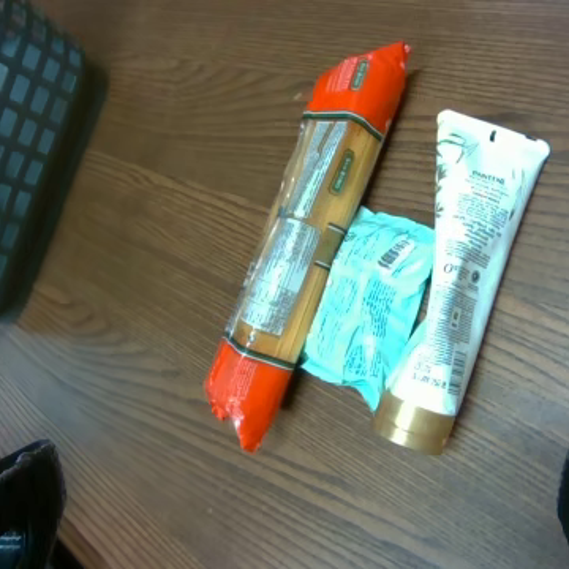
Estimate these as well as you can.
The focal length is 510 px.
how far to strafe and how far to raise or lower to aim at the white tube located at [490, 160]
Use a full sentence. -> The sideways and vertical offset from the gripper's axis to the white tube located at [490, 160] is 11.0cm right and 0.9cm up.
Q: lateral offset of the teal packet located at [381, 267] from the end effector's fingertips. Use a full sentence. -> To line the gripper up with the teal packet located at [381, 267], it needs to move 4.8cm right.
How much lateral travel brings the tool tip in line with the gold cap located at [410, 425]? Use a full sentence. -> Lining my fingers up with the gold cap located at [410, 425] takes a sideways move of 5.9cm right.
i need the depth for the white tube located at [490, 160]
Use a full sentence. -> The depth of the white tube located at [490, 160] is 31.4cm.
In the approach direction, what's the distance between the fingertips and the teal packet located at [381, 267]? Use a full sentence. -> Along the gripper's pointing direction, the teal packet located at [381, 267] lies ahead of the fingertips by 24.9cm.
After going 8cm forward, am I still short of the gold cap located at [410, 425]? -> yes
